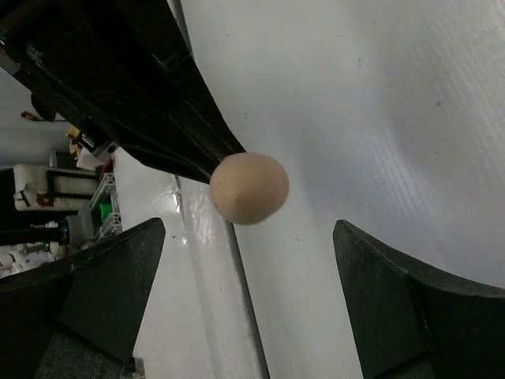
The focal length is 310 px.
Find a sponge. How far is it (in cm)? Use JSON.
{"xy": [248, 187], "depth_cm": 12.6}
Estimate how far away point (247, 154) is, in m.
0.139
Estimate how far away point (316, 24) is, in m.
0.292
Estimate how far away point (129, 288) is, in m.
0.111
